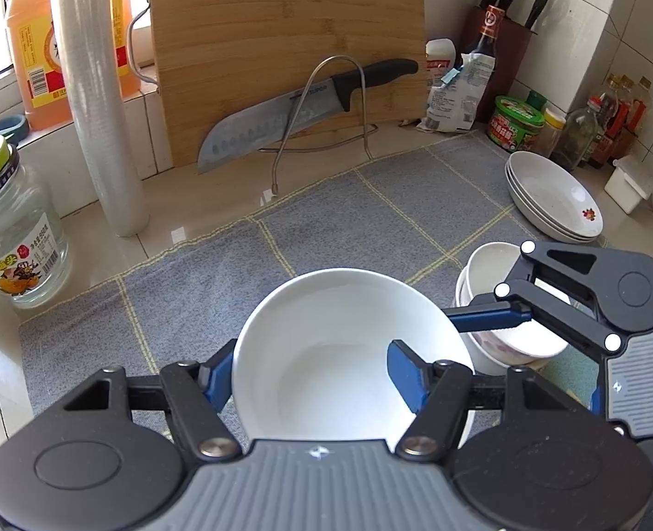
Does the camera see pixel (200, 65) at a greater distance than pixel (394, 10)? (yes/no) no
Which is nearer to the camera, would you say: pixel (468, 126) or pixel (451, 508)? pixel (451, 508)
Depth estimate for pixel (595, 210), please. roughly 41 centimetres
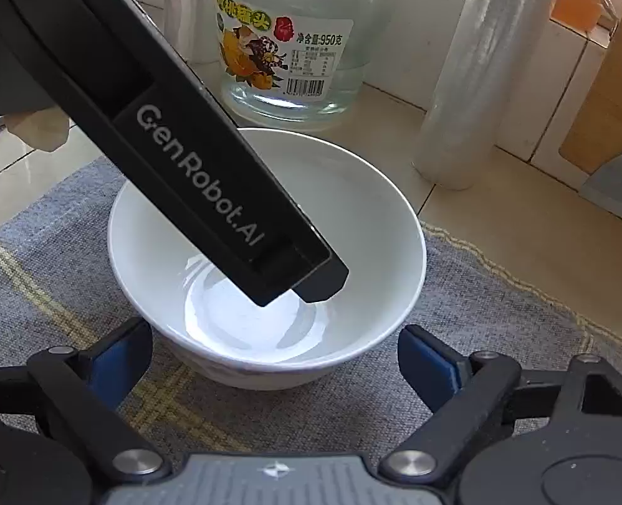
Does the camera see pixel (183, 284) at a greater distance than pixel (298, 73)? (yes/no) no
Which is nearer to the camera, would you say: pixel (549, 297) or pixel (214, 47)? pixel (549, 297)
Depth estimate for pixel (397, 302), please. roughly 14 centimetres
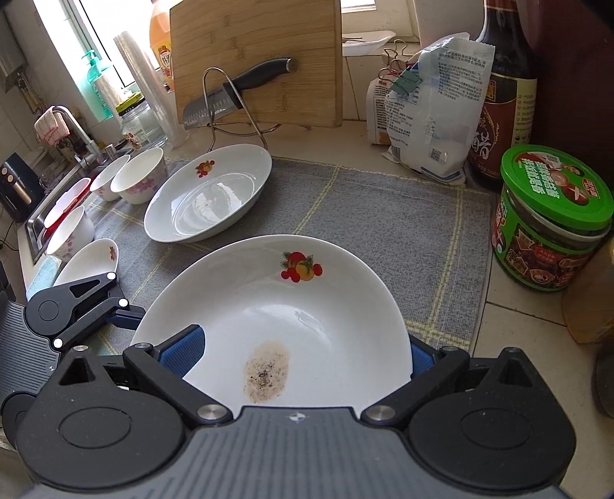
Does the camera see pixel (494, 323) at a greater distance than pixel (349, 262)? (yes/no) yes
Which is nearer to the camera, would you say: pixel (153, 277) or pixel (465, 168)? pixel (465, 168)
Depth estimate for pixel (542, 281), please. roughly 16 centimetres
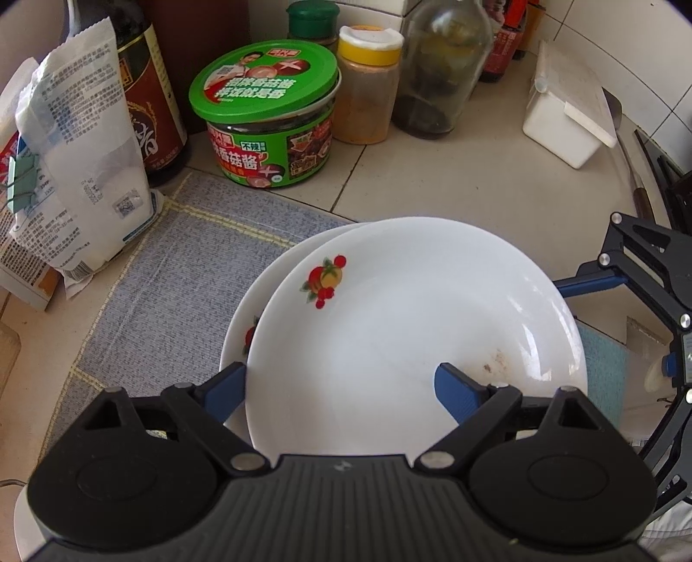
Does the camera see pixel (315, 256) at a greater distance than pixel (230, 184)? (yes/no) no
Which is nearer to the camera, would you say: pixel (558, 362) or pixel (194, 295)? pixel (558, 362)
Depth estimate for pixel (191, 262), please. roughly 20 centimetres
